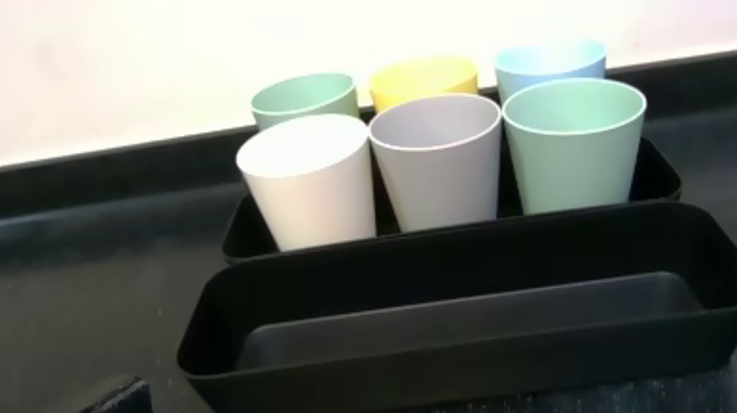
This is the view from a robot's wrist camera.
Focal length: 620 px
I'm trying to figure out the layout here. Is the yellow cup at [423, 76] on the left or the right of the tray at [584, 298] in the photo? left
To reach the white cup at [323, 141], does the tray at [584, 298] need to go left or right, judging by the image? left
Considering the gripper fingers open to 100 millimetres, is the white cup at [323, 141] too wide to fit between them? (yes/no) no
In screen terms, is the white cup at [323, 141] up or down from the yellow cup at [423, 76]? down
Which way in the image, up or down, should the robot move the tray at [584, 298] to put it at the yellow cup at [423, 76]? up
